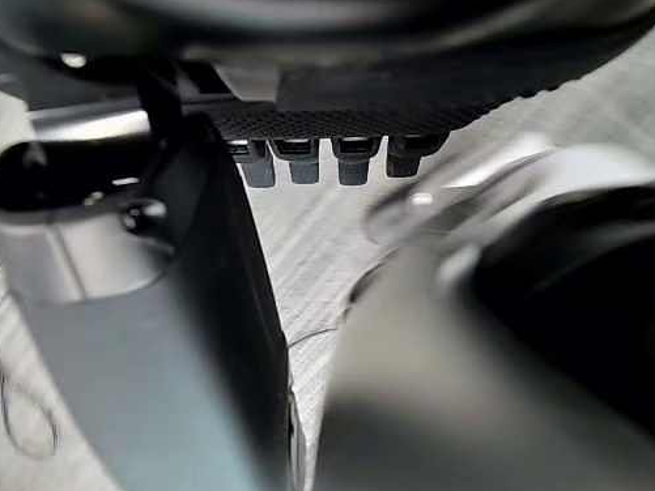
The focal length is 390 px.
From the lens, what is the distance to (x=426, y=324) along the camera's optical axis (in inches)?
4.92

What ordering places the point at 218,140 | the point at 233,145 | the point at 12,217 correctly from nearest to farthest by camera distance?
1. the point at 12,217
2. the point at 218,140
3. the point at 233,145

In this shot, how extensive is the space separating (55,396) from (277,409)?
3.146ft

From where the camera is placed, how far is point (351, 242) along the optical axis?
25.65 inches

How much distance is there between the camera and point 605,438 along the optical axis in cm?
7.8

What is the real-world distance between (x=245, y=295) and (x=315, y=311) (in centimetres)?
62.9

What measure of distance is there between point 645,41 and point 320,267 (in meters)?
0.55

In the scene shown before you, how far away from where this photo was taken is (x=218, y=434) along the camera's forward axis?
0.07 m

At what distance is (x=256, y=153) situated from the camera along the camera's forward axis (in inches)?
4.61

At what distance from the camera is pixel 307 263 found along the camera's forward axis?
67.0 cm

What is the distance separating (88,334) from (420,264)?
5.26 inches

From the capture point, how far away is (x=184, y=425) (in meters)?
0.06

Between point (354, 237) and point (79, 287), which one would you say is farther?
point (354, 237)

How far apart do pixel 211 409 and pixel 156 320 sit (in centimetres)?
2.0

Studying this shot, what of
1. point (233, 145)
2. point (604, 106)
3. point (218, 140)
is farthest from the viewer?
point (604, 106)

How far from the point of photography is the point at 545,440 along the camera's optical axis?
7.9 cm

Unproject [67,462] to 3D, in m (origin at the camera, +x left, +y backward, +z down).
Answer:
(0.557, -0.838, 0.466)

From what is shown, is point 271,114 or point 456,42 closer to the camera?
point 456,42

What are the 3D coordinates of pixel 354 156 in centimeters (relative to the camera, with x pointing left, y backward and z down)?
(-0.8, -11.9, -2.6)

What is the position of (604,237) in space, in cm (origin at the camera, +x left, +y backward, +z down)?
(-8.8, -12.8, -0.3)

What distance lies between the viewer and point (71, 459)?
834 millimetres

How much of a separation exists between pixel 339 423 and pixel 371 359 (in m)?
0.04

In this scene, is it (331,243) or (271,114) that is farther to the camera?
(331,243)
